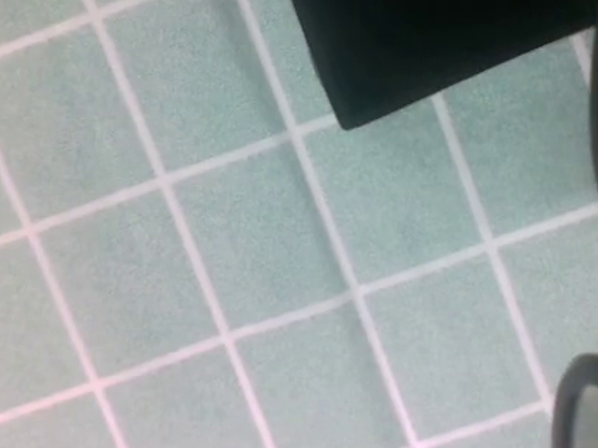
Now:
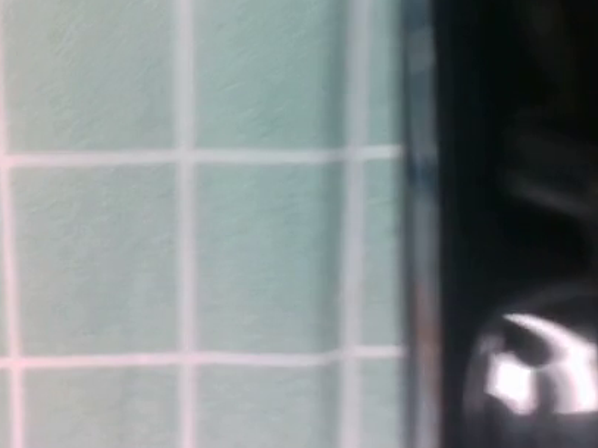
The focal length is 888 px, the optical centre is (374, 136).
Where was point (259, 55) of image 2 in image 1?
out of view
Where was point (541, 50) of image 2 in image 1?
out of view
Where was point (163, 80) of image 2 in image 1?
out of view
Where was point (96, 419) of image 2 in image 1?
[49, 112]
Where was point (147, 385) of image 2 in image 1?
[78, 71]
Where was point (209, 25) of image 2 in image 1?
out of view
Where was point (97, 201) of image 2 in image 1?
out of view
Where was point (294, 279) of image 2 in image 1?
out of view
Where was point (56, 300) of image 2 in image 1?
out of view
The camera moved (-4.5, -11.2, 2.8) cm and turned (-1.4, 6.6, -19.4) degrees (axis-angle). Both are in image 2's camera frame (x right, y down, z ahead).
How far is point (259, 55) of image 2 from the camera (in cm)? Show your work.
Match in image 1: out of view, so can't triangulate
Depth: about 19.4 cm
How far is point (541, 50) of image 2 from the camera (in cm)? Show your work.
Match in image 1: out of view, so can't triangulate
Depth: about 16.7 cm
